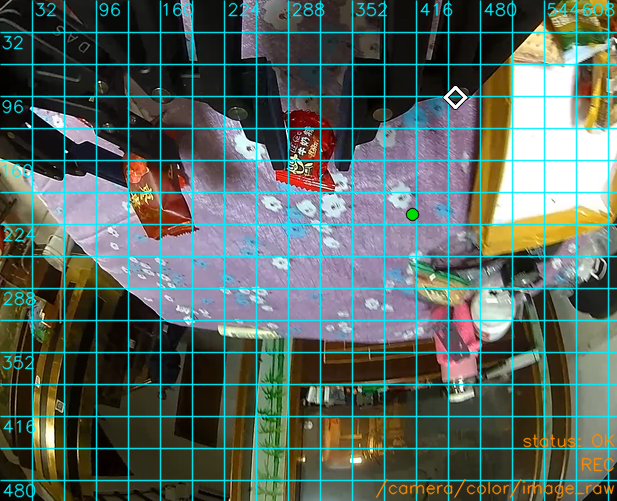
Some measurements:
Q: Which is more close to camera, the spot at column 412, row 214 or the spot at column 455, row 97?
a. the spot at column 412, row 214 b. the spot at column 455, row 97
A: b.
